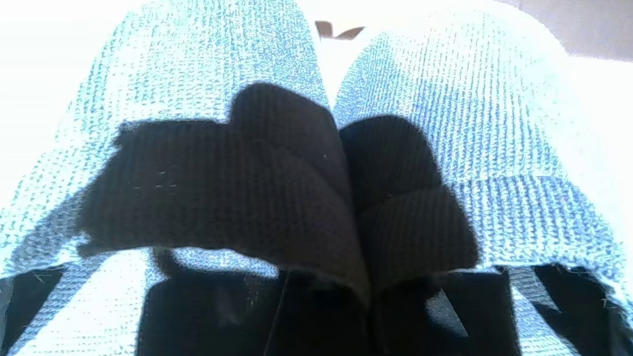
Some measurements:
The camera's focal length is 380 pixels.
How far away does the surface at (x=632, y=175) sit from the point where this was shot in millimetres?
465 mm.
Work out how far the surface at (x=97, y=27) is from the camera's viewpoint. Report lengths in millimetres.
375 mm.
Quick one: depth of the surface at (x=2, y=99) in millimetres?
381 mm.
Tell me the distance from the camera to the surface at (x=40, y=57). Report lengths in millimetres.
376 mm.
